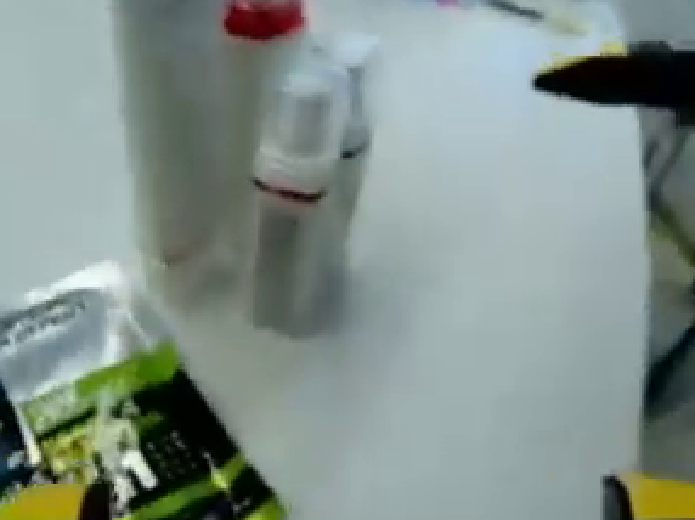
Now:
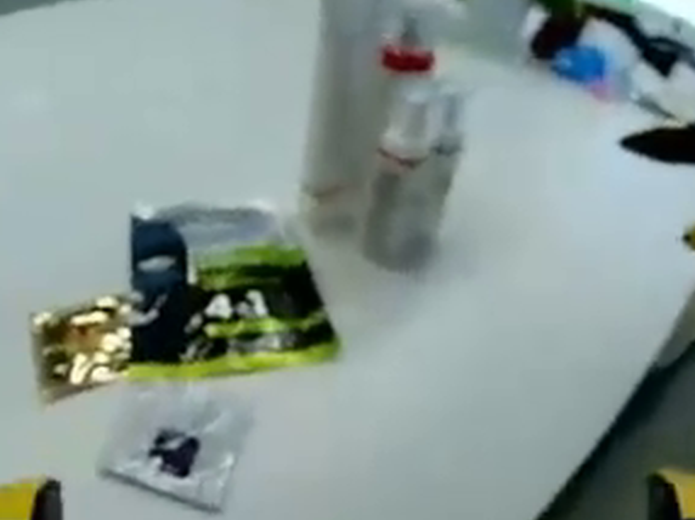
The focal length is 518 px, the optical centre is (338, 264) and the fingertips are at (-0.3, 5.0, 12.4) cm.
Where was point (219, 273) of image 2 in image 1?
[67, 431]
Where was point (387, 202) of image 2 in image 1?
[284, 254]
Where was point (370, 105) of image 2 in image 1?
[231, 118]
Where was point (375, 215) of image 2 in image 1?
[265, 268]
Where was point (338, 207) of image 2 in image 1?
[205, 261]
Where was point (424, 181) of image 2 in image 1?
[329, 208]
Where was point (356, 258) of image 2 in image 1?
[245, 330]
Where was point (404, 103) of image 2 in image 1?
[282, 100]
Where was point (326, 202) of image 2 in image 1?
[185, 264]
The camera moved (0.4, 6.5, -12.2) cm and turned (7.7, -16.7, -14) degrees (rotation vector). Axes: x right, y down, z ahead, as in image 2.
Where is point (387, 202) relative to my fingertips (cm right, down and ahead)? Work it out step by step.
In image 1: (284, 254)
Lens distortion: small
Without the rotation = (284, 254) rotated by (-7.7, 16.7, 14) degrees = (431, 330)
Shift in y = 330 - 202 = 128 px
Pixels from centre = 330 - 264 = 66 px
Depth = (focal length × move down - pixels from centre × move ahead) / shift = (518 × 6.5 - 66 × (-12.2)) / 128 = (3367 - (-805.2)) / 128 = 4172.2 / 128 = 32.6 cm
Right of the camera = (x - centre x) × depth / focal length = (387 - 338) × 32.6 / 518 = 3.1 cm
Down from the camera = (y - centre y) × depth / focal length = (202 - 264) × 32.6 / 518 = -3.9 cm
Offset = (right, down, depth) - fingertips = (3.1, -3.9, 32.6) - (-0.3, 5.0, 12.4) = (3.4, -8.9, 20.2) cm
Between the fingers? no
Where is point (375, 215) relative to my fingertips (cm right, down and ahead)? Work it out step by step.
In image 1: (265, 268)
Lens distortion: small
Without the rotation = (265, 268) rotated by (-7.7, 16.7, 14) degrees = (408, 339)
Shift in y = 339 - 215 = 124 px
Pixels from centre = 339 - 264 = 75 px
Depth = (focal length × move down - pixels from centre × move ahead) / shift = (518 × 6.5 - 75 × (-12.2)) / 124 = (3367 - (-915)) / 124 = 4282 / 124 = 34.5 cm
Right of the camera = (x - centre x) × depth / focal length = (375 - 338) × 34.5 / 518 = 2.5 cm
Down from the camera = (y - centre y) × depth / focal length = (215 - 264) × 34.5 / 518 = -3.3 cm
Offset = (right, down, depth) - fingertips = (2.5, -3.3, 34.5) - (-0.3, 5.0, 12.4) = (2.8, -8.3, 22.1) cm
Between the fingers? no
